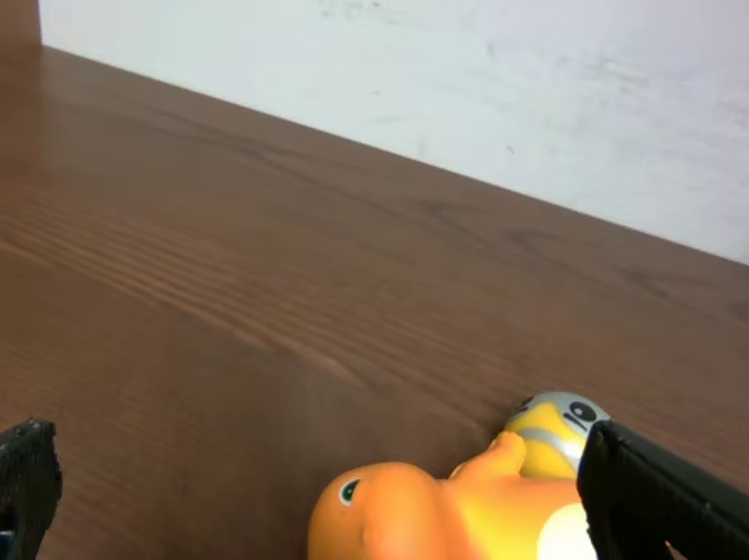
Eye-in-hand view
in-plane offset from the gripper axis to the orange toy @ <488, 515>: 6.9 centimetres right / 10.9 centimetres down.
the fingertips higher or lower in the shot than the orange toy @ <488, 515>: Higher.
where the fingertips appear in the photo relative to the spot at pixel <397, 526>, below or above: Above.
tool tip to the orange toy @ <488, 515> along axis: 7.4 centimetres.
